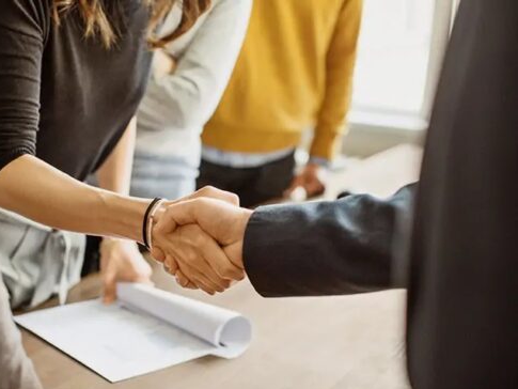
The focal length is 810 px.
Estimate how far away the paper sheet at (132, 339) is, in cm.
94.4
